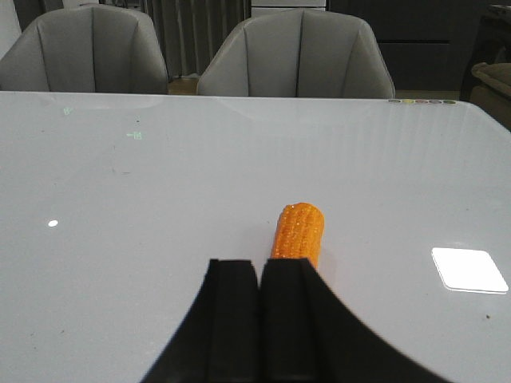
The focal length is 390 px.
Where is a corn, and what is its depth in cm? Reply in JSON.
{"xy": [300, 225], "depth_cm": 37.0}
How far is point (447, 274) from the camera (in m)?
0.370
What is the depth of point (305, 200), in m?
0.488
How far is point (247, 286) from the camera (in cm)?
10.1
